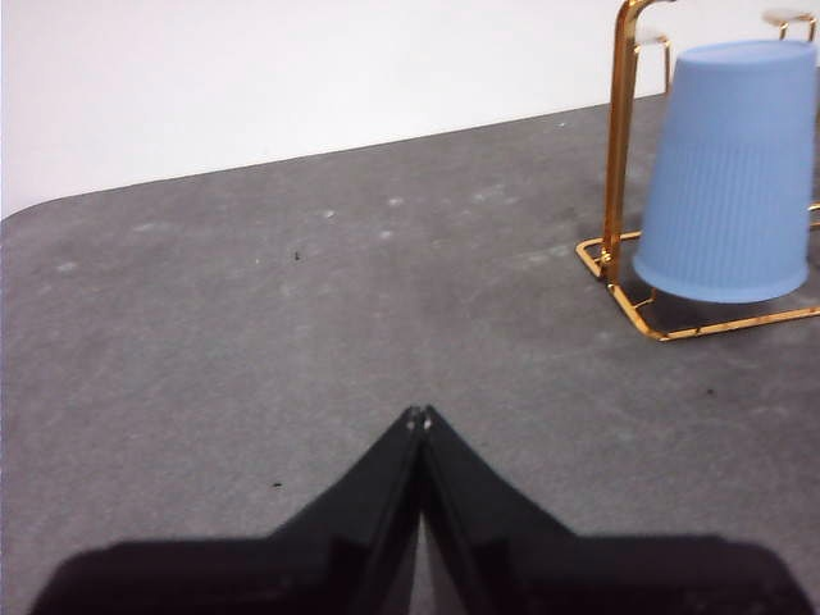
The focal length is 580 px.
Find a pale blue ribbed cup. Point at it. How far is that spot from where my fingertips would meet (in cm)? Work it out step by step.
Where the fingertips would meet: pixel (419, 425), depth: about 13.3 cm
Pale blue ribbed cup: pixel (724, 240), depth: about 27.5 cm
Forward = object depth - fingertip depth = 27.5 - 13.3 = 14.2 cm
Right of the fingertips: about 14.4 cm
Down from the fingertips: about -5.9 cm
Total distance = sqrt(forward^2 + right^2 + down^2) = sqrt(14.2^2 + 14.4^2 + (-5.9)^2) = 21.1 cm
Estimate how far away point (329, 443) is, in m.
0.299
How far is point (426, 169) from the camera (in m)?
0.622
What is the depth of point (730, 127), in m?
0.255
